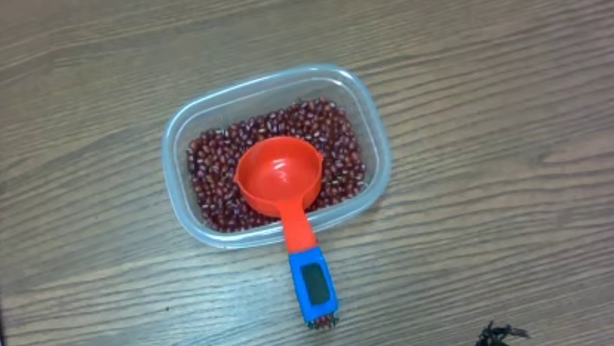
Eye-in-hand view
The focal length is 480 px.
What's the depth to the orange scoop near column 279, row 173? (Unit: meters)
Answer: Somewhere near 0.381 meters.
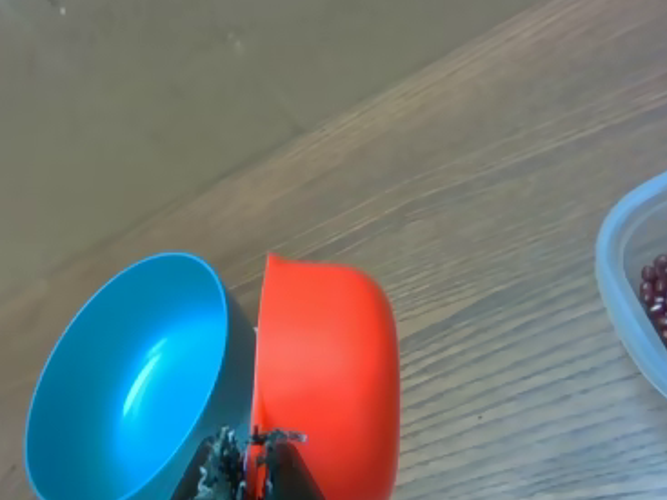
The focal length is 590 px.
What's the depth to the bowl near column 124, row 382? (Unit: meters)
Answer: Somewhere near 0.412 meters.
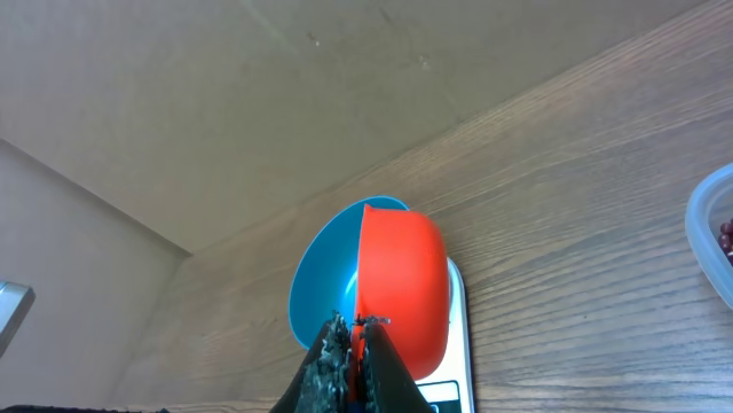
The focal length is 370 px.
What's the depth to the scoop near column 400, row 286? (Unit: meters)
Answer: Somewhere near 0.105 meters.
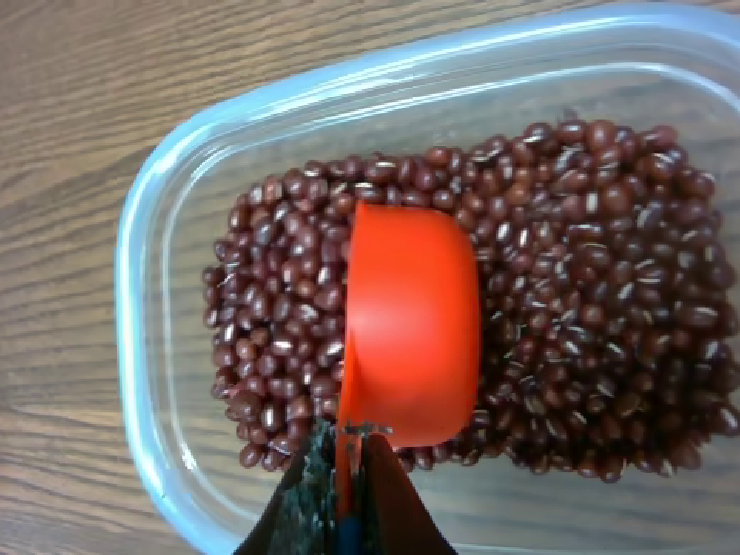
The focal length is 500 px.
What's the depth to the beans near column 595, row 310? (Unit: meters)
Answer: Somewhere near 0.130 meters.
